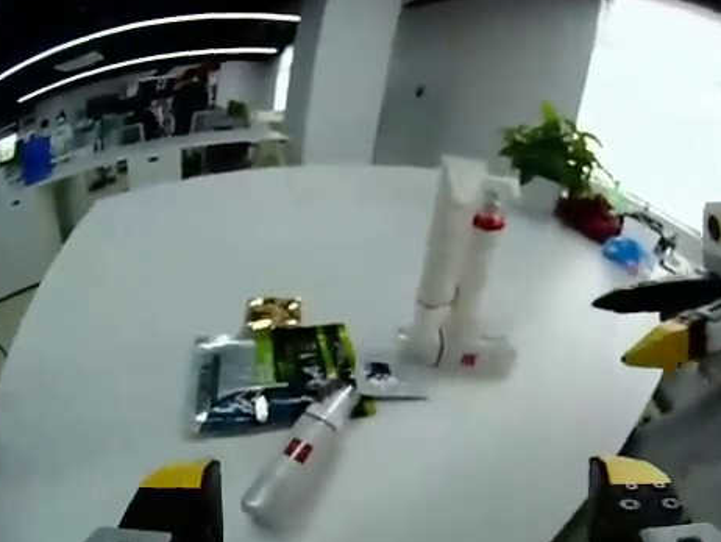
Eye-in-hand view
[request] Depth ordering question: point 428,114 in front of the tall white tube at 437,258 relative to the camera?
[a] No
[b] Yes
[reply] a
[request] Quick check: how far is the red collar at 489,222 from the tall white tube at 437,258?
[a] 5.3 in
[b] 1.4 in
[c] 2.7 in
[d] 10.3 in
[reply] c
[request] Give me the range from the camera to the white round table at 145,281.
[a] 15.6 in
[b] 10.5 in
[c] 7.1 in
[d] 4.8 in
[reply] a
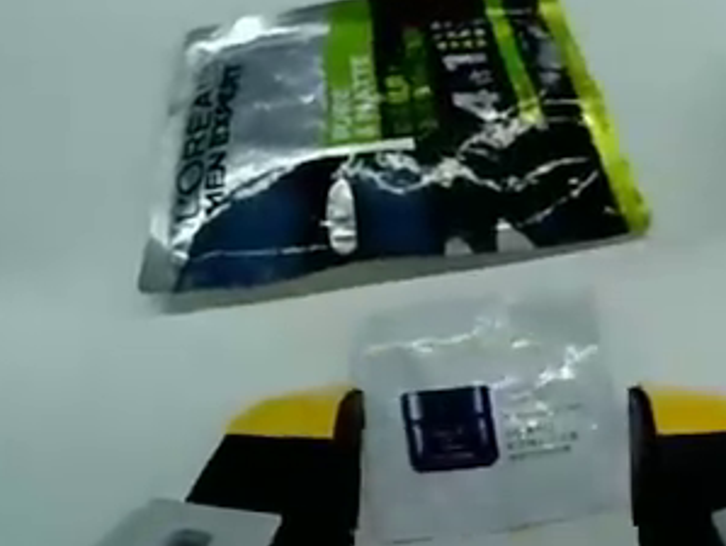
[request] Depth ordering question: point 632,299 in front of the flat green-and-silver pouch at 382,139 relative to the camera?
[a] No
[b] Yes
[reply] b
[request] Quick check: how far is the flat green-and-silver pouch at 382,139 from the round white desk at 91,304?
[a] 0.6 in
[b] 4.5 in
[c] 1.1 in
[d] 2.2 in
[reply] b
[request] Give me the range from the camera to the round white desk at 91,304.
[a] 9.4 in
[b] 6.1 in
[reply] b
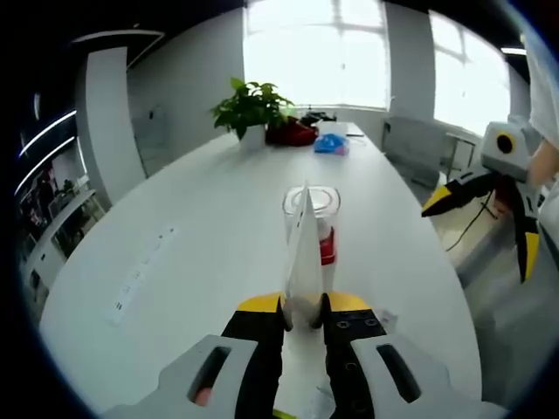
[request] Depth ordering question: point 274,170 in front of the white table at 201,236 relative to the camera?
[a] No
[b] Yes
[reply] a
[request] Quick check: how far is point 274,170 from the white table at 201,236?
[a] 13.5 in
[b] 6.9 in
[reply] a
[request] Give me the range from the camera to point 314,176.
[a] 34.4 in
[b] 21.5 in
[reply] b
